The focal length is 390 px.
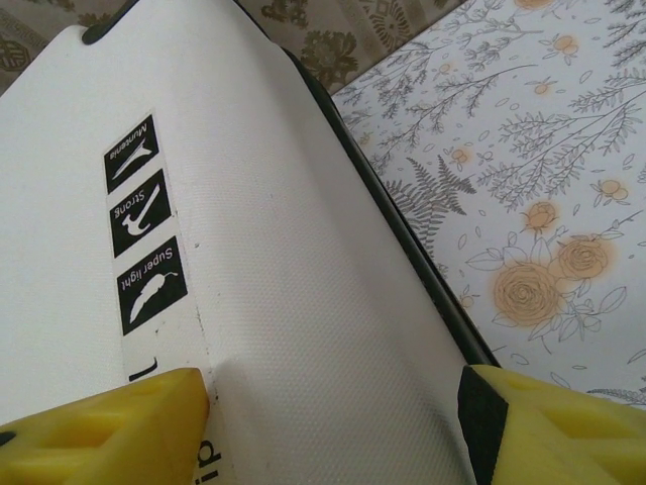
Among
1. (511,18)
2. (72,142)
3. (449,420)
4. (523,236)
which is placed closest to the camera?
(449,420)

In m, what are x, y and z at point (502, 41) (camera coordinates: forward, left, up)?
(0.338, -0.153, 0.175)

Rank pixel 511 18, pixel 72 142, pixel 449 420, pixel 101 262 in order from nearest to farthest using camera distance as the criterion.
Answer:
pixel 449 420, pixel 101 262, pixel 72 142, pixel 511 18

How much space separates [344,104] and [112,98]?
0.277 meters

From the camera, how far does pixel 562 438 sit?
0.060 metres

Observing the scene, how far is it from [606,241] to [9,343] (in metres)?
0.319

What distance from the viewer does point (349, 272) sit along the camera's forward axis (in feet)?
0.379

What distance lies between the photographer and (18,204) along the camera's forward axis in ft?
0.576

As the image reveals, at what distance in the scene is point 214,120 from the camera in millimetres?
138

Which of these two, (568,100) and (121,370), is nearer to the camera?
(121,370)

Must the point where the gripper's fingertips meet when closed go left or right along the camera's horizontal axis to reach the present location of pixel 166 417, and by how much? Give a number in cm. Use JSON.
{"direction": "left", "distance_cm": 3.2}

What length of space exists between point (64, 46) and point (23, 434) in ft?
0.704

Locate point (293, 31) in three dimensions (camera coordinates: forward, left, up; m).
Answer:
(0.377, 0.032, 0.204)

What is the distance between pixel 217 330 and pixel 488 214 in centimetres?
24.7

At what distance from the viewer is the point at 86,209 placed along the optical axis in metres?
0.151

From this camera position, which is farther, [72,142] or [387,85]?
[387,85]

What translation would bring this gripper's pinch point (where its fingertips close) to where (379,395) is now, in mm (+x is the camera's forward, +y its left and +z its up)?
(3, -11, -3)

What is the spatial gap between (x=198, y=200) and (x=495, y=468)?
0.104 metres

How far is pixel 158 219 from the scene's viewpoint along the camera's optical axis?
5.05 inches

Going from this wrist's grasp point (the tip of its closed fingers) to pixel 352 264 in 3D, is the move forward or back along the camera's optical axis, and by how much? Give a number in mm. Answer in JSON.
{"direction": "forward", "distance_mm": 25}

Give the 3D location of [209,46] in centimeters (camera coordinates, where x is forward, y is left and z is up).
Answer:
(15.5, 4.7, 7.8)

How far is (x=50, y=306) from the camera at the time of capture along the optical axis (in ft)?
0.466

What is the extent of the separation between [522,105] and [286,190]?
26.6 centimetres

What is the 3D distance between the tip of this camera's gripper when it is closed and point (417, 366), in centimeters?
2.8

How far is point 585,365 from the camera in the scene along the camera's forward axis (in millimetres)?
235

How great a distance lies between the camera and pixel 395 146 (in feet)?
1.175

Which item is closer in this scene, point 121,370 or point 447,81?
point 121,370
